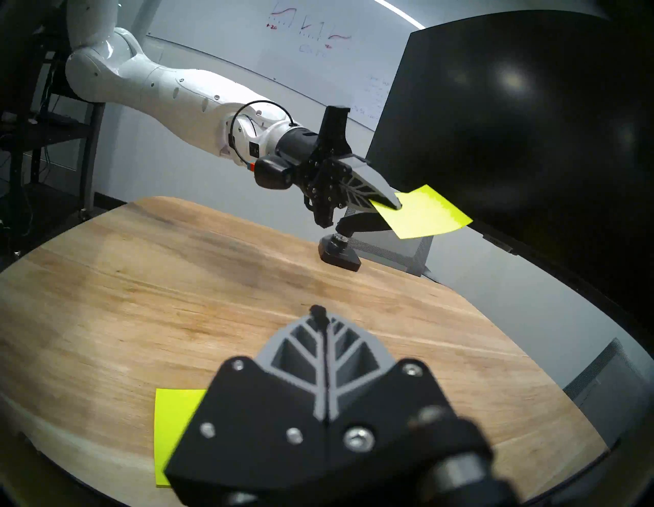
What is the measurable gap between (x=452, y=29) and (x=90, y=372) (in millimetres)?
713

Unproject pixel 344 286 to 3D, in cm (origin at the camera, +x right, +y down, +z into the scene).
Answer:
(4.2, 7.6, 49.4)

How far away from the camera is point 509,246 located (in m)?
0.296

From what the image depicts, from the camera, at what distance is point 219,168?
1.654 meters

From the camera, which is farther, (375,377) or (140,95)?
(140,95)

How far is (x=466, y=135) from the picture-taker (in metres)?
0.367

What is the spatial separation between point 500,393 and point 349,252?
0.423 metres

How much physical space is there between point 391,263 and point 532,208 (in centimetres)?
88.3

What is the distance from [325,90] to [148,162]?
1280 millimetres

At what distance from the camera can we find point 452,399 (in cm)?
31.4

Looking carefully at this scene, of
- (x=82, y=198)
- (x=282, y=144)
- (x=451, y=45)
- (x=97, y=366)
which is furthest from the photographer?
(x=82, y=198)

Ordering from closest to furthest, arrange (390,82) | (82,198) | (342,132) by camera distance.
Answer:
(342,132)
(82,198)
(390,82)

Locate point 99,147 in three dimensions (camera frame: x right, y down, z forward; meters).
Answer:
(-1.524, -0.679, 1.409)

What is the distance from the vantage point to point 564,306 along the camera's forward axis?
1830 mm

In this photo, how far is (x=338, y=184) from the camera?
280mm

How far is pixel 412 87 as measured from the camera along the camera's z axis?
486mm

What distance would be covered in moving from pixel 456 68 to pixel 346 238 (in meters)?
0.412

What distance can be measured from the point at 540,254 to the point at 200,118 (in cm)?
47.7

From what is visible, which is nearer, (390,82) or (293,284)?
(293,284)

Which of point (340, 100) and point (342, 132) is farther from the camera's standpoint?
point (340, 100)

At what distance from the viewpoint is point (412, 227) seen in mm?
219

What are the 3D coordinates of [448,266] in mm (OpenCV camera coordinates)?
(1303, 189, 2522)

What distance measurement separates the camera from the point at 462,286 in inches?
105.26
